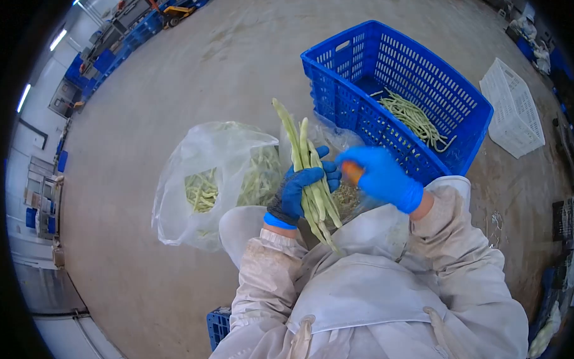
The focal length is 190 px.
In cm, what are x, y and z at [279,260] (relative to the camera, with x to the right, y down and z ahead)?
(-1.4, 14.1, 32.0)

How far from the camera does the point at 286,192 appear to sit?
0.341m

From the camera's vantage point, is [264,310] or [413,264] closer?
[264,310]

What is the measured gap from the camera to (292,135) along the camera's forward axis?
35.6 cm

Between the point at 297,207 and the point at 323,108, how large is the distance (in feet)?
2.096

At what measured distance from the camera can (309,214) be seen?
367mm

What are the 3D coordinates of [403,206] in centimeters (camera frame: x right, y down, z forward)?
(17.1, 3.8, 24.8)

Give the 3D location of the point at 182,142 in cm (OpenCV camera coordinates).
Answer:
(-43.9, -15.9, 72.3)

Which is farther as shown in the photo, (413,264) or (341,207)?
(341,207)

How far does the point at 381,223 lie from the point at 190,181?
758 millimetres

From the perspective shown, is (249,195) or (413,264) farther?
(249,195)

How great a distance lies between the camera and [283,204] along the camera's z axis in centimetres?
34.8

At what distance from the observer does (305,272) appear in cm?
41.4

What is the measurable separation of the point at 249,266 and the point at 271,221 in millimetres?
97

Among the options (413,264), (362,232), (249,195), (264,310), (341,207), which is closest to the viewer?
(264,310)

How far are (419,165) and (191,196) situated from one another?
2.807 feet

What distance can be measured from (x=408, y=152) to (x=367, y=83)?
73.4 centimetres

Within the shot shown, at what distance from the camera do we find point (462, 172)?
375mm

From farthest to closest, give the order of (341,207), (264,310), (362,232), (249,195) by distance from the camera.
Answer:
(341,207) > (249,195) > (362,232) > (264,310)

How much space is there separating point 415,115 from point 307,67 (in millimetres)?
629

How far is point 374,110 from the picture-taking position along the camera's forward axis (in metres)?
0.523

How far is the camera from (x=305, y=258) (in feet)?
1.430

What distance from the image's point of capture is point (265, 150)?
2.317ft
